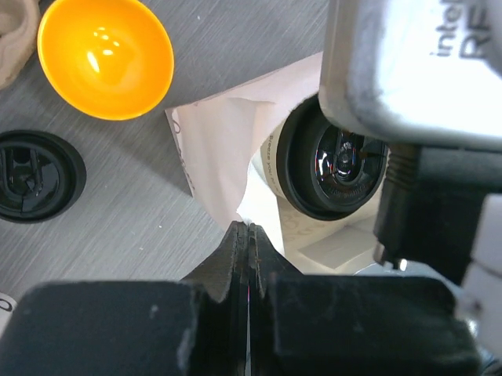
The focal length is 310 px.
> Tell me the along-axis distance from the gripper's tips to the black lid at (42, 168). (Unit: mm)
115 mm
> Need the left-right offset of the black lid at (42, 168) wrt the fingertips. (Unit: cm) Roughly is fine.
Left: 19 cm
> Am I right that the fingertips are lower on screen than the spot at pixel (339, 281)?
No
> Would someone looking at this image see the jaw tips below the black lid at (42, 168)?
Yes
